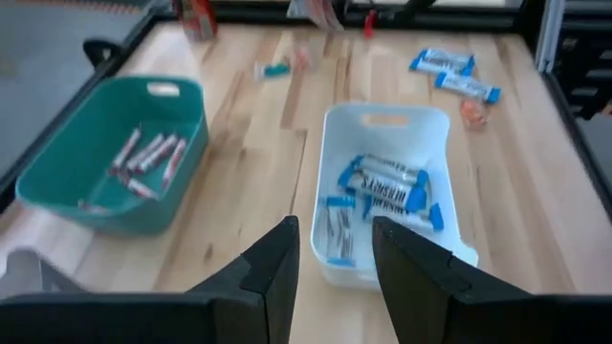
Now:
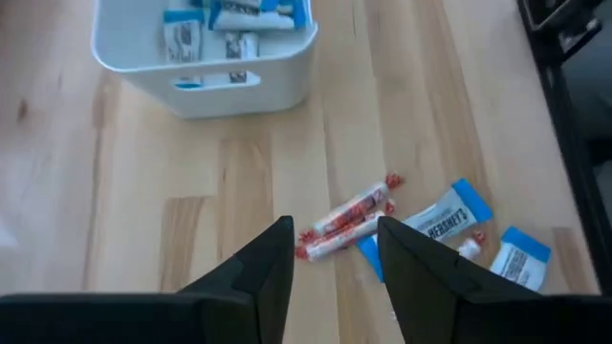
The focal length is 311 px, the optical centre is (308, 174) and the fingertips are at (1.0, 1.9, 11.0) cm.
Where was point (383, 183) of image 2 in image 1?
out of view
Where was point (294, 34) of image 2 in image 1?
[432, 234]
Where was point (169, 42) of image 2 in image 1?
[334, 225]
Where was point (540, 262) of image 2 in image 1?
out of view
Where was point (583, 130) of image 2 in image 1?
out of view
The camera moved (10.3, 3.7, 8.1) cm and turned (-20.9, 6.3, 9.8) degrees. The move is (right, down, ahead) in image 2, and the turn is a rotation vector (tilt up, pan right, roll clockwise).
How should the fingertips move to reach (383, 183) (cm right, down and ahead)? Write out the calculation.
In image 1: out of view, so can't triangulate
Depth ≈ 23.1 cm
Right of the camera = (x - centre x) × depth / focal length = (383 - 308) × 23.1 / 311 = 5.6 cm
Down from the camera = (y - centre y) × depth / focal length = (183 - 174) × 23.1 / 311 = 0.7 cm
Offset = (right, down, depth) - fingertips = (5.6, 0.7, 23.1) - (1.0, 1.9, 11.0) = (4.6, -1.2, 12.1) cm
Would closing now pinch that exact spot? no
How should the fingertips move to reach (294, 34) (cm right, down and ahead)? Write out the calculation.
In image 1: (432, 234)
Lens distortion: small
Without the rotation = (432, 234) rotated by (20.9, -6.3, -9.8) degrees = (393, 101)
Disparity in x = 393 - 294 = 99 px
Pixels from centre = 393 - 308 = 85 px
Depth = (focal length × move right - pixels from centre × move ahead) / disparity = (311 × 10.3 - 85 × 8.1) / 99 = (3203.3 - 688.5) / 99 = 2514.8 / 99 = 25.4 cm
Right of the camera = (x - centre x) × depth / focal length = (294 - 308) × 25.4 / 311 = -1.1 cm
Down from the camera = (y - centre y) × depth / focal length = (34 - 174) × 25.4 / 311 = -11.4 cm
Offset = (right, down, depth) - fingertips = (-1.1, -11.4, 25.4) - (1.0, 1.9, 11.0) = (-2.1, -13.3, 14.4) cm
Would closing now pinch that exact spot? no
